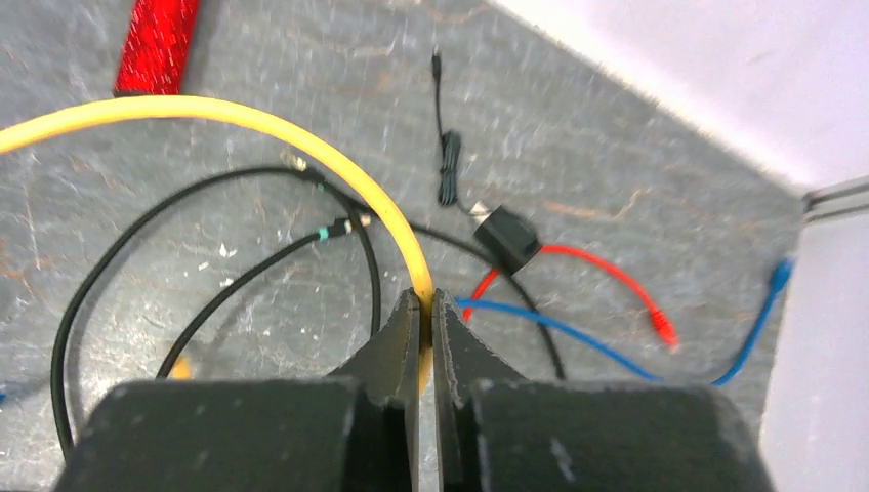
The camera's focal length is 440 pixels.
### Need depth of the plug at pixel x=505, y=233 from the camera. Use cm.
35 centimetres

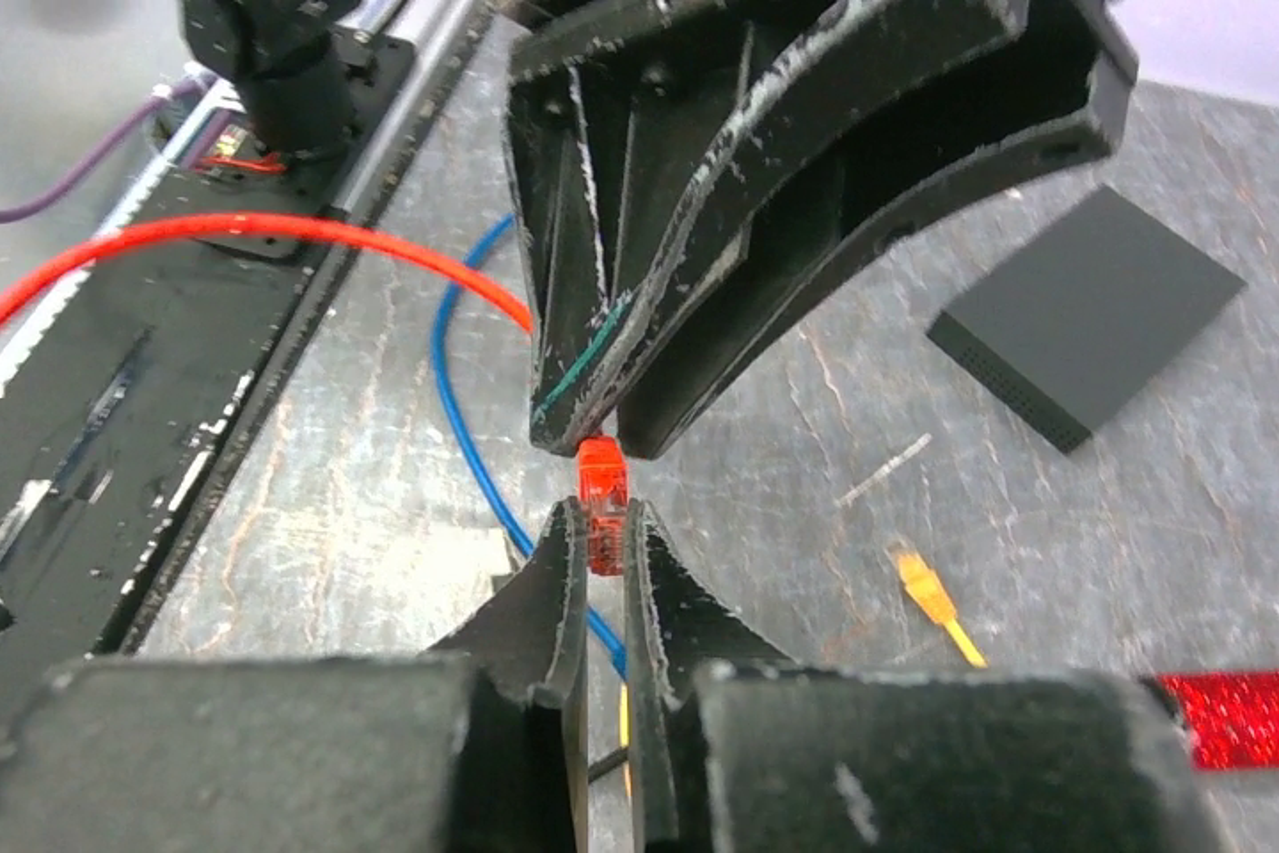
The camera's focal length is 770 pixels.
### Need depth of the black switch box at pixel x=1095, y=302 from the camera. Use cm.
42 centimetres

